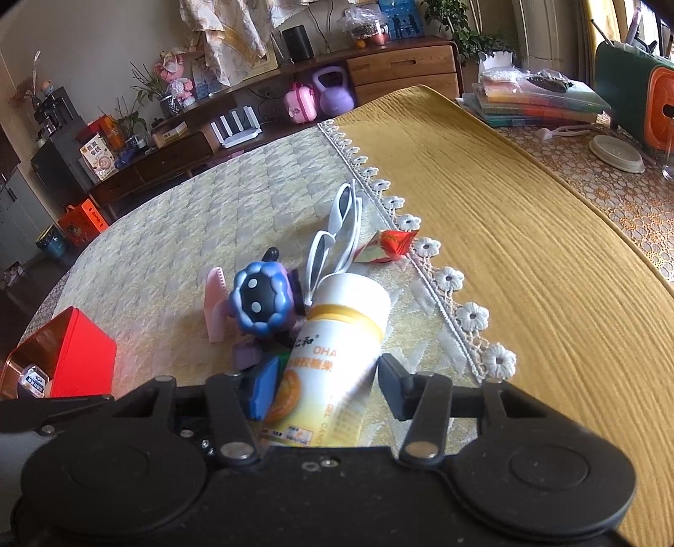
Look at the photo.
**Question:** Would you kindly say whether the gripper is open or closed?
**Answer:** Open, around a bottle

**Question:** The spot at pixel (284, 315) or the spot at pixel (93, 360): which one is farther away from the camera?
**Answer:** the spot at pixel (93, 360)

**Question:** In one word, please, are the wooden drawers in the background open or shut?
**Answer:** Shut

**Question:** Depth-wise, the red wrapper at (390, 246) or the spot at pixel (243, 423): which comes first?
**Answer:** the spot at pixel (243, 423)

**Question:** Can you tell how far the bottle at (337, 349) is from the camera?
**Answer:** 128 millimetres

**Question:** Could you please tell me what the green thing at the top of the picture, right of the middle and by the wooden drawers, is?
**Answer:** It is a leafy green plant.

